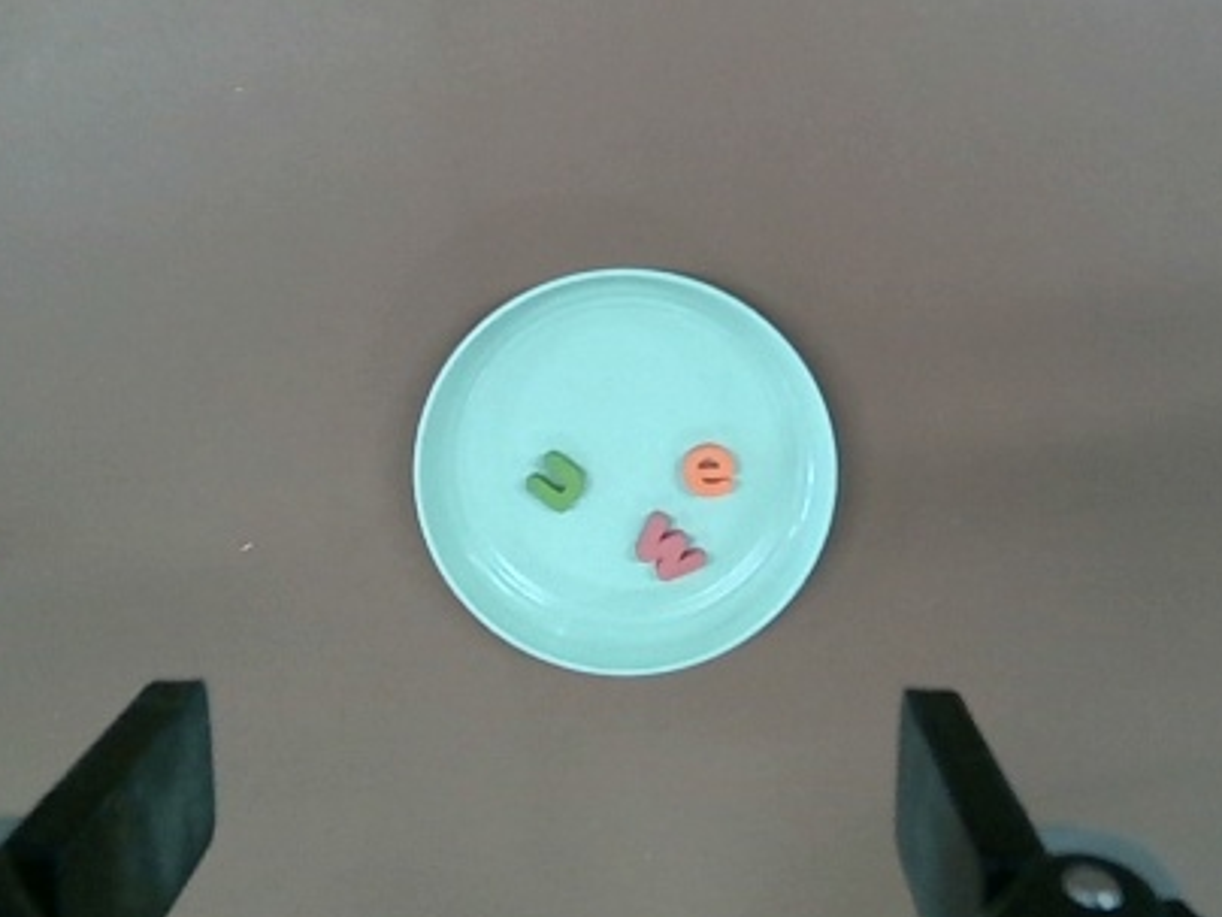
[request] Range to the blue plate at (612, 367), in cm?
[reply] 55.7 centimetres.
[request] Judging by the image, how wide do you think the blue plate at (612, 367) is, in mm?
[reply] 196 millimetres.
